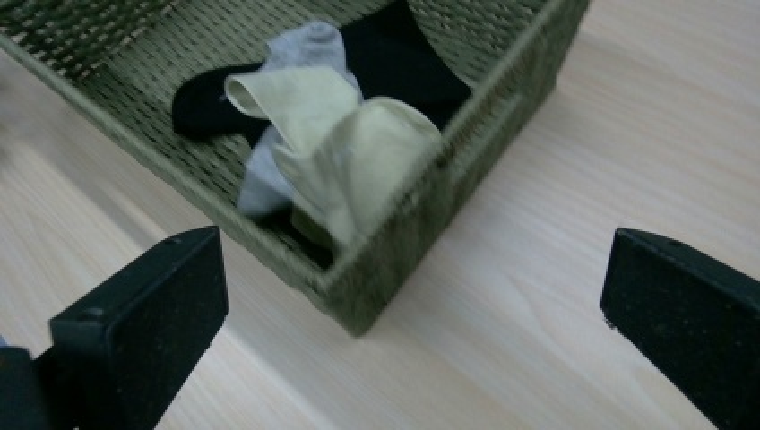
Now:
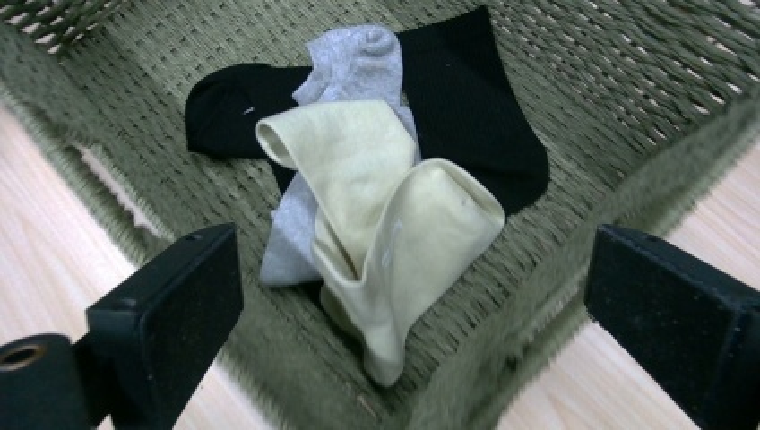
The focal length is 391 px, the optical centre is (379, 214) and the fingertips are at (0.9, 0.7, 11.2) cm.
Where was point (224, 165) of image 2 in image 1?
[206, 144]
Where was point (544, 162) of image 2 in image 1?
[467, 93]
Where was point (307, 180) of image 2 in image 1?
[270, 117]
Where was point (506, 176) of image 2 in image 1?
[437, 107]
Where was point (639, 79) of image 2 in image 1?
[521, 11]
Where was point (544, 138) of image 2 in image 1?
[467, 81]
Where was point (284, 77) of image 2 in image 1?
[250, 69]
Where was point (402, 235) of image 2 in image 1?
[355, 157]
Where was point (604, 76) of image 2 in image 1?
[498, 18]
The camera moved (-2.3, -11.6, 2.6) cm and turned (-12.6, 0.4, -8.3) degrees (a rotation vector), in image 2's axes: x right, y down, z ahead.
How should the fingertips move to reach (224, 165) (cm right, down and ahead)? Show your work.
In image 1: (206, 144)
Lens distortion: small
With the camera's turn undone = (206, 144) rotated by (12.6, -0.4, 8.3) degrees = (209, 23)
Disparity in y = 23 - 165 = -142 px
Pixels from centre = 23 - 214 = -191 px
Depth = (focal length * move down - pixels from centre * move ahead) / disparity = (391 * (-11.6) - (-191) * 2.6) / (-142) = (-4535.6 - (-496.6)) / (-142) = -4039 / (-142) = 28.4 cm
Right of the camera = (x - centre x) * depth / focal length = (224 - 379) * 28.4 / 391 = -11.3 cm
Down from the camera = (y - centre y) * depth / focal length = (165 - 214) * 28.4 / 391 = -3.6 cm
Offset = (right, down, depth) - fingertips = (-11.3, -3.6, 28.4) - (0.9, 0.7, 11.2) = (-12.2, -4.3, 17.2) cm
Between the fingers? no
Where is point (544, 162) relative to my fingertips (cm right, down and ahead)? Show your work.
In image 1: (467, 93)
Lens distortion: small
With the camera's turn undone = (467, 93) rotated by (12.6, -0.4, 8.3) degrees = (497, 7)
Disparity in y = 7 - 162 = -155 px
Pixels from centre = 7 - 214 = -207 px
Depth = (focal length * move down - pixels from centre * move ahead) / disparity = (391 * (-11.6) - (-207) * 2.6) / (-155) = (-4535.6 - (-538.2)) / (-155) = -3997.4 / (-155) = 25.8 cm
Right of the camera = (x - centre x) * depth / focal length = (544 - 379) * 25.8 / 391 = 10.9 cm
Down from the camera = (y - centre y) * depth / focal length = (162 - 214) * 25.8 / 391 = -3.4 cm
Offset = (right, down, depth) - fingertips = (10.9, -3.4, 25.8) - (0.9, 0.7, 11.2) = (10.0, -4.1, 14.6) cm
Between the fingers? no
